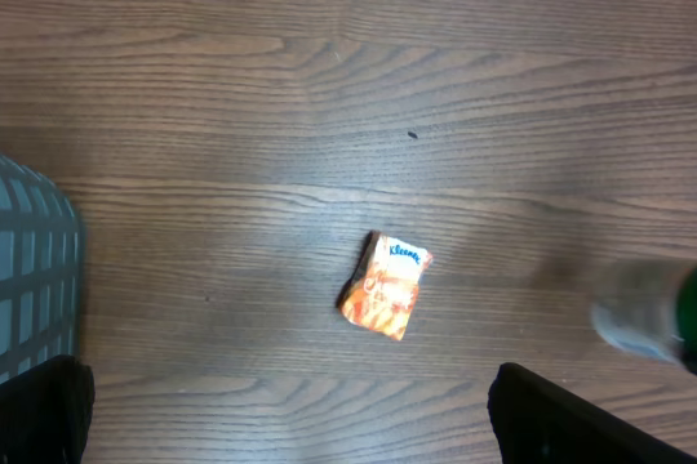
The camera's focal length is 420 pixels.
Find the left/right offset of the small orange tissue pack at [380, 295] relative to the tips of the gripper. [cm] About 7.1 cm right, I think.
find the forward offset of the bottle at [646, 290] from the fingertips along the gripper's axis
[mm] About 159 mm, forward only.
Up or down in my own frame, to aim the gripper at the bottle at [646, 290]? It's down in the gripper's frame.
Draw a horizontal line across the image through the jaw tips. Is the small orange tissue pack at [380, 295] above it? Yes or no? Yes.
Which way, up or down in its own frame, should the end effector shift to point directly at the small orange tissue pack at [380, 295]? Shift down.
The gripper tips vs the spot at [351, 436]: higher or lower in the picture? The gripper tips are higher in the picture.
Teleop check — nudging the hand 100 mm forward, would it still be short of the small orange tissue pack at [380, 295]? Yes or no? Yes.
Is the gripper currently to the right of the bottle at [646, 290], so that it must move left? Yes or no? No.
